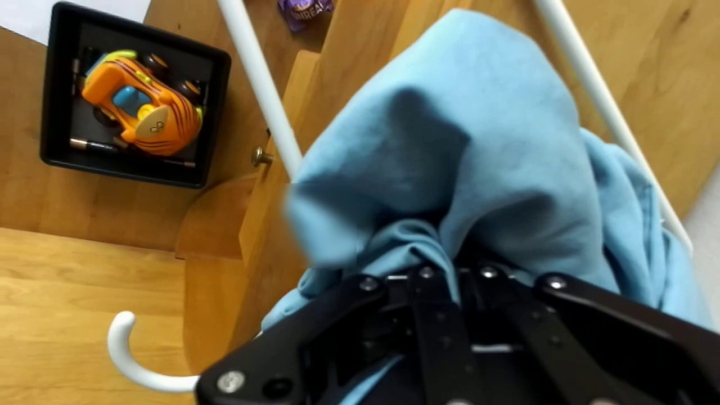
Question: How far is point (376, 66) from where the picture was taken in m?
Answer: 0.192

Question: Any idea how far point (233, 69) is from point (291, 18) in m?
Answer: 0.097

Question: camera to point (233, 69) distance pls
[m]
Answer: 0.517

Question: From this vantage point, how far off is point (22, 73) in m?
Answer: 0.447

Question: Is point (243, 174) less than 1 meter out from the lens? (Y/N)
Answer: Y

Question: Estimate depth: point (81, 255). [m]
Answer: 0.504

